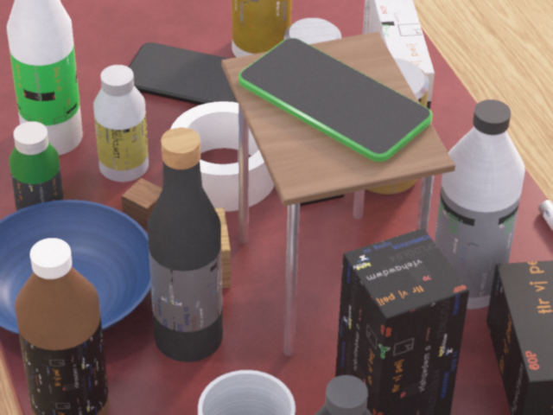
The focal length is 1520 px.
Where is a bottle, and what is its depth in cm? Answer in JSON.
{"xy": [480, 201], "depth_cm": 126.3}
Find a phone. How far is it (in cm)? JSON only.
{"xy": [336, 98], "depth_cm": 123.3}
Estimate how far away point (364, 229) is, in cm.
142.7
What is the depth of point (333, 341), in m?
1.329
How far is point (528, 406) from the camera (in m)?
1.227
